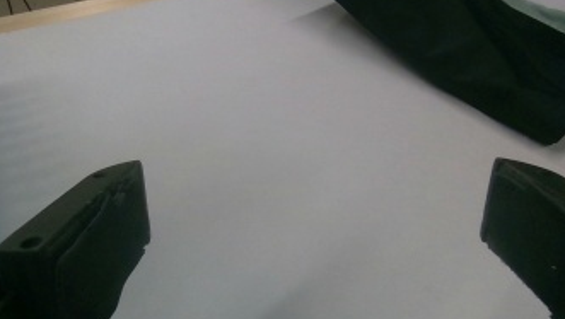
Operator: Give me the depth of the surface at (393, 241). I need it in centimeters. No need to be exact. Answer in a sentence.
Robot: The distance between the lens and the surface at (393, 241) is 17 centimeters.
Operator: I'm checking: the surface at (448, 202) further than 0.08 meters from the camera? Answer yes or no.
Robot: yes
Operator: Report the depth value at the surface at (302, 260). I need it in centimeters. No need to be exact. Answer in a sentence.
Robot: Along the camera's viewing axis, the surface at (302, 260) is 17 centimeters out.
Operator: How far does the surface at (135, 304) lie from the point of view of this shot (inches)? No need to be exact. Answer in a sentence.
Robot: The z-distance from the camera to the surface at (135, 304) is 6 inches.
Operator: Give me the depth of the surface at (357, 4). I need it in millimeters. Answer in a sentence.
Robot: The z-distance from the camera to the surface at (357, 4) is 298 millimeters.
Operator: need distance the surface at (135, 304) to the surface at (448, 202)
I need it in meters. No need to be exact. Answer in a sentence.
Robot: A straight line from the surface at (135, 304) to the surface at (448, 202) would be 0.16 meters long.
